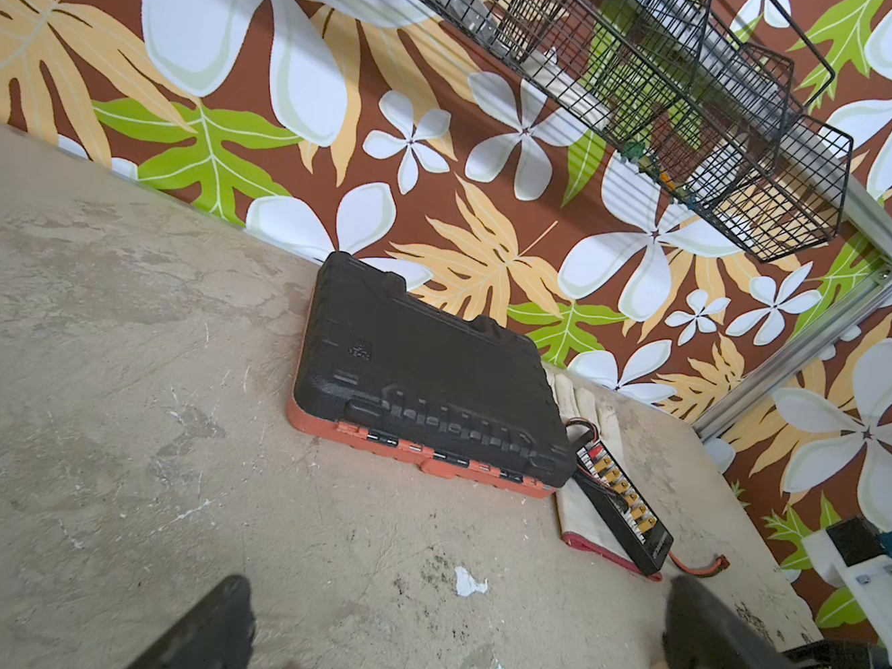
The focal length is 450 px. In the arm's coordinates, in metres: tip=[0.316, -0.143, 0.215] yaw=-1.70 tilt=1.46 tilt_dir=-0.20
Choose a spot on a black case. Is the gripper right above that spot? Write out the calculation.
Black case: at (410, 372)
Spot straight below the gripper: below the image
Error right in the image ≈ 0.040 m
Error up in the image ≈ 0.258 m
Image right, in the arm's axes = (cos(yaw), sin(yaw)) = (cos(-1.70), sin(-1.70)) = (-0.129, -0.992)
Image up, in the arm's axes = (-sin(yaw), cos(yaw)) = (0.992, -0.129)
Move = error right * image right + error up * image up = 0.040 * (-0.129, -0.992) + 0.258 * (0.992, -0.129) = (0.251, -0.073) m
Goal = tip + move = (0.316, -0.143) + (0.251, -0.073) = (0.567, -0.216) m
Length of the move = sqrt(0.251^2 + (-0.073)^2) = 0.261 m
Lined up (within 0.02 m)? 0.261 >= 0.02, so no
